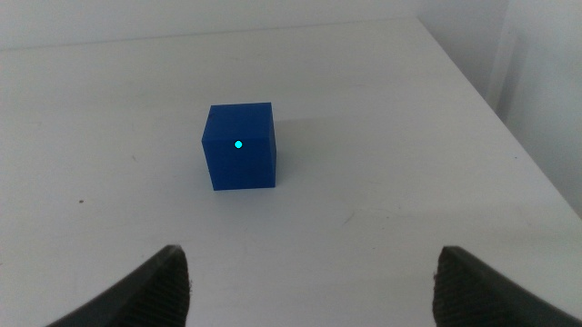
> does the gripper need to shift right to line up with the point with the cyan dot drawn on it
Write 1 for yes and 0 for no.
0
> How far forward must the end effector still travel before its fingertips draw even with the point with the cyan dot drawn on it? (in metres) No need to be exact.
That'd be 0.19 metres.
